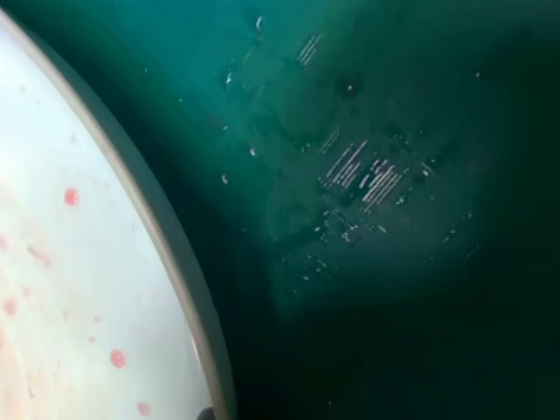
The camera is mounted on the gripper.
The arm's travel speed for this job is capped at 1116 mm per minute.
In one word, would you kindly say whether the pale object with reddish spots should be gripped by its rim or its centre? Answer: Rim
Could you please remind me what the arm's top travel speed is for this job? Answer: 1116 mm per minute
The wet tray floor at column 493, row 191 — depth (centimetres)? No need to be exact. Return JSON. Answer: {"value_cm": 8}
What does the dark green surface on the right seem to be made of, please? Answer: Smooth, glossy plastic
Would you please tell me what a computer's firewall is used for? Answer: Filtering network traffic
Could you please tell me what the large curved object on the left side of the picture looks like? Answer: A pale, round plate
